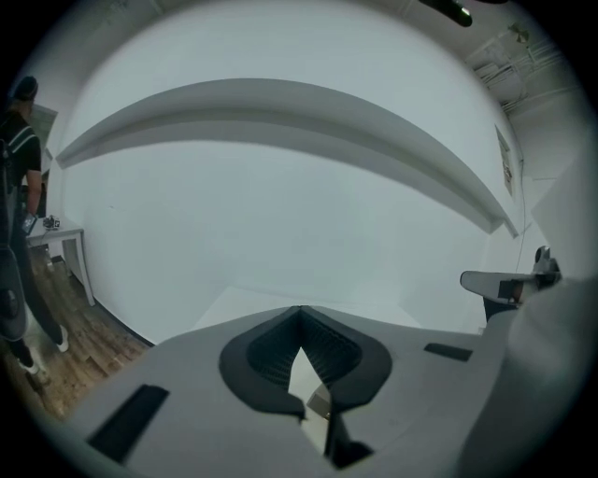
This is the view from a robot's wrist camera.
[request] Estimate how far from the lens the spot at (187, 249) is.
[reply] 47.7 cm
[request] How far off is the spot at (323, 243) from whoever took this picture?
[reply] 50.6 cm
[request] Depth estimate for the spot at (382, 265), please.
[reply] 53.6 cm
[request] How far is the spot at (284, 117) from where the picture was taken?
[reply] 42.9 cm
[request] Determine whether the spot at (330, 147) is located at a distance greater than 20 cm from the camera.
[reply] yes
[request] Find the depth of the spot at (290, 174).
[reply] 46.4 cm
[request] quick q: the spot at (214, 143) under 100 cm from the cam?
[reply] yes
